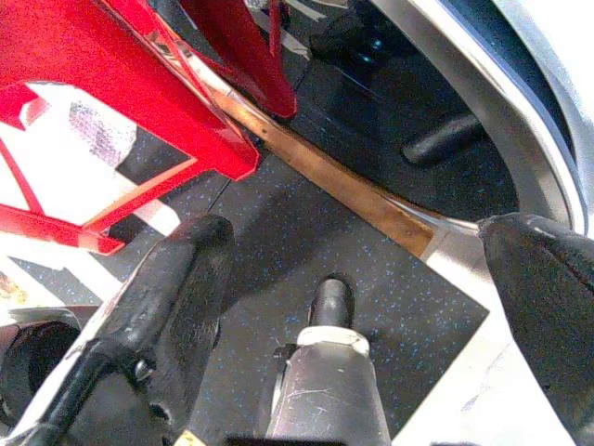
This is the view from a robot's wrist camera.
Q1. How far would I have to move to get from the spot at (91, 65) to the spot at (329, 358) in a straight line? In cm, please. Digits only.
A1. 26.3

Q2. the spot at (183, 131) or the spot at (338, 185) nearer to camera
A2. spot at (183, 131)

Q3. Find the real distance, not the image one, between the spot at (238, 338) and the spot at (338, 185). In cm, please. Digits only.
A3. 33.1

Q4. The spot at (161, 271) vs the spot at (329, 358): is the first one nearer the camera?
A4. yes

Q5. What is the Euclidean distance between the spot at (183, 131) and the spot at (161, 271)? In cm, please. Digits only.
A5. 37.1

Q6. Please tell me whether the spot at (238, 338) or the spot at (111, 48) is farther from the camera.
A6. spot at (238, 338)

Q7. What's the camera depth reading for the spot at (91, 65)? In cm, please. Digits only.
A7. 26.7

